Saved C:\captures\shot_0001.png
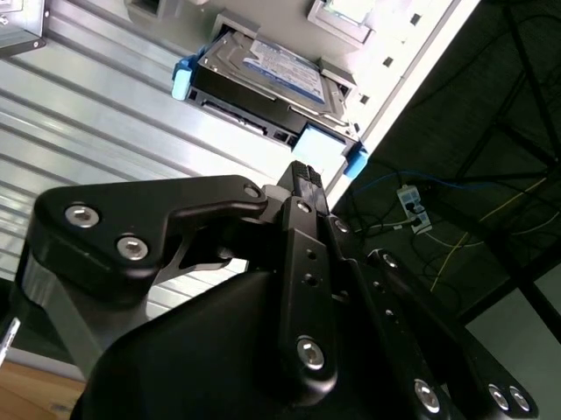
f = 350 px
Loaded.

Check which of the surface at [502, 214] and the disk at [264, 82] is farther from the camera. The surface at [502, 214].
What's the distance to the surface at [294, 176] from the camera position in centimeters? 15.4cm.
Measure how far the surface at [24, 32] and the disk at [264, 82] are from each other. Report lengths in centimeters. 25.2cm.
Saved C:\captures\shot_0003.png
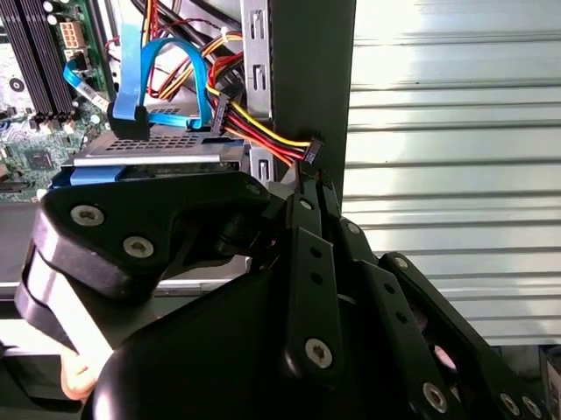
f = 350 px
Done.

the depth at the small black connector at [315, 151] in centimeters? 15.9cm.
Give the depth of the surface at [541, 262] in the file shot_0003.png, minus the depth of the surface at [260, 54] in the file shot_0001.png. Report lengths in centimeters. 18.8cm.
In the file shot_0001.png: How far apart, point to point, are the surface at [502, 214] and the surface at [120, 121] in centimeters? 148.4cm.
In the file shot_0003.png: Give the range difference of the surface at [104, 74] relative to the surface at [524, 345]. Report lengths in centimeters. -21.0cm.
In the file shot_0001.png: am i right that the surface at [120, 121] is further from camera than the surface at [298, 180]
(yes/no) Yes.
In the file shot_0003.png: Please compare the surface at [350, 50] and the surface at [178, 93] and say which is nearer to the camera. The surface at [350, 50].
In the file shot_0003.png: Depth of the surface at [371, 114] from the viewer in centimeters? 34.2cm.
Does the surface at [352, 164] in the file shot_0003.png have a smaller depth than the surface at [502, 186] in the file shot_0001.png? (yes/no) Yes.
